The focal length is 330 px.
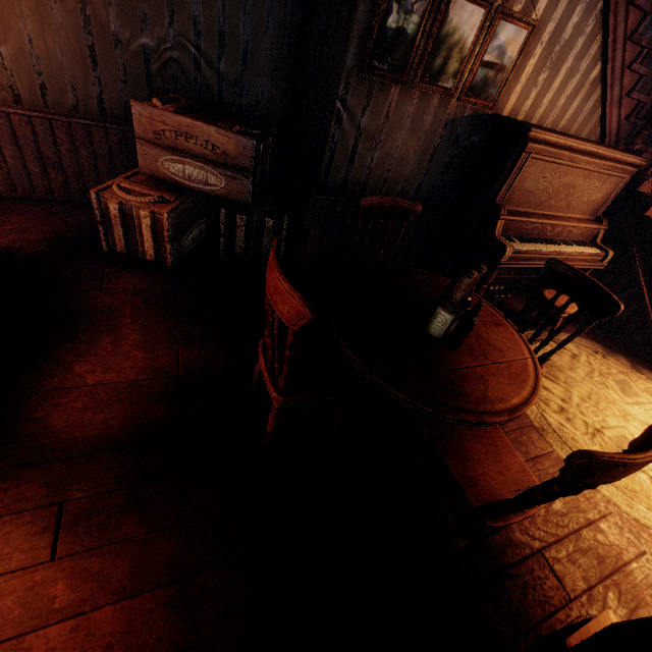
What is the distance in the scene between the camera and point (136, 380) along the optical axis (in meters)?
2.23

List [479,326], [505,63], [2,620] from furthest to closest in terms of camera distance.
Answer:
[505,63]
[479,326]
[2,620]

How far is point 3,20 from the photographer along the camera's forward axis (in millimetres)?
2670

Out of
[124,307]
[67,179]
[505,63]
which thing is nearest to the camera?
[124,307]

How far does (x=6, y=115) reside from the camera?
119 inches

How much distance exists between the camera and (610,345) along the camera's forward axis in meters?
4.15

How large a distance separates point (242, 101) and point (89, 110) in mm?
1512

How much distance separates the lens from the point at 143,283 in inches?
115

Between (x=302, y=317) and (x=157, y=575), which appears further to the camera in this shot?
(x=157, y=575)

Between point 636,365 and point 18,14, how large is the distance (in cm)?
705

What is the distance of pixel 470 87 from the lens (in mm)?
3006

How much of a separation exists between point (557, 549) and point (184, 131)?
13.6 feet

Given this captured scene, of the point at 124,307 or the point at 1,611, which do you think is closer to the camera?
the point at 1,611

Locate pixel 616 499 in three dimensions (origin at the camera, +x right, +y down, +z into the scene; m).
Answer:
(2.17, 1.29, 2.43)

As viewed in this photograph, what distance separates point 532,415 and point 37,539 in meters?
3.45

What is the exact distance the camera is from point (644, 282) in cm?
409

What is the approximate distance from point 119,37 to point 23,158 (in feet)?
5.00

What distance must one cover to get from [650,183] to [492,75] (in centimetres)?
279

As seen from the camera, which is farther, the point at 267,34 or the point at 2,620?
the point at 267,34

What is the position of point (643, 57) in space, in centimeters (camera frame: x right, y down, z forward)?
(330, -279, 339)

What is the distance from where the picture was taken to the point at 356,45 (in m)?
2.52

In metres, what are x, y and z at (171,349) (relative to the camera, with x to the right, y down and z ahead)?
(-1.18, 0.18, 2.49)

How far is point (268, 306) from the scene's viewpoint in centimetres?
169
